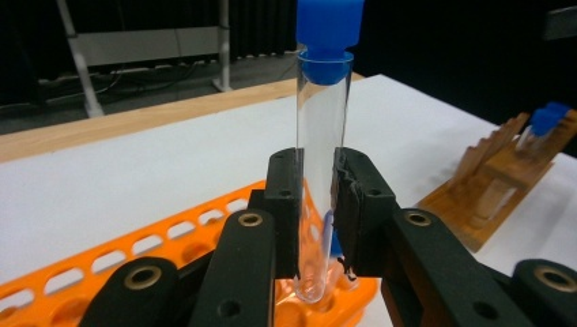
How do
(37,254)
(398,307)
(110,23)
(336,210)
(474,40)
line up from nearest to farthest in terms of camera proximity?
(398,307)
(336,210)
(37,254)
(474,40)
(110,23)

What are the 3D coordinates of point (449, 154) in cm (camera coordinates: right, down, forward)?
(23.0, -1.3, 41.6)

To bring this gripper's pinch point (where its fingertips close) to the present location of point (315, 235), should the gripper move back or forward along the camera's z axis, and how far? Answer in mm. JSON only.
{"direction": "back", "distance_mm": 24}

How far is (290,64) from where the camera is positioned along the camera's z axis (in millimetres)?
2441

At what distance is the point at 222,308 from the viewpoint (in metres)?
0.048

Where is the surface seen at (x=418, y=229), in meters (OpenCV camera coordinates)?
(0.030, 0.015, 0.067)

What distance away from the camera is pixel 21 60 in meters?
1.211

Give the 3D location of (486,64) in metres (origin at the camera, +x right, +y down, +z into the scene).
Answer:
(0.592, -0.294, 0.870)

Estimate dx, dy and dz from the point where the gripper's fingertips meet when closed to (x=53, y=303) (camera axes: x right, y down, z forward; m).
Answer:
(-0.134, 0.067, 0.042)

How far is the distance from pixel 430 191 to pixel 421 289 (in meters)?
0.322

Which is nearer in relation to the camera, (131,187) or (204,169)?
(131,187)

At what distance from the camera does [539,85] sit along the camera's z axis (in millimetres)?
773

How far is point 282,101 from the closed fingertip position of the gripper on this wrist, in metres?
0.391

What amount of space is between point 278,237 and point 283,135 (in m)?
0.329

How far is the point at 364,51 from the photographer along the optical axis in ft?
4.131

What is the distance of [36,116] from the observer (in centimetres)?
145.2

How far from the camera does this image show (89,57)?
4.612ft

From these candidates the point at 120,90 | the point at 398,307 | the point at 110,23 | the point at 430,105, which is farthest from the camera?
the point at 120,90

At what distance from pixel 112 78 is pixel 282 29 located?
4.451ft

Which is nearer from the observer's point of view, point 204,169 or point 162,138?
point 204,169

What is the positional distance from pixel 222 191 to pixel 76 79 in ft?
6.647

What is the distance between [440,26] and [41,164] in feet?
3.595

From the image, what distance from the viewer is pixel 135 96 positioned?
172.1cm

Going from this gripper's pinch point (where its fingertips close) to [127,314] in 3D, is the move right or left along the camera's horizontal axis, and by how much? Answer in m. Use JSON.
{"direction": "left", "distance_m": 0.038}

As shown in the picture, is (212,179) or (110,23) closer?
(212,179)

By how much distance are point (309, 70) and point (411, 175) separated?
0.339 m

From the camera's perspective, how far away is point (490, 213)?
27.0cm
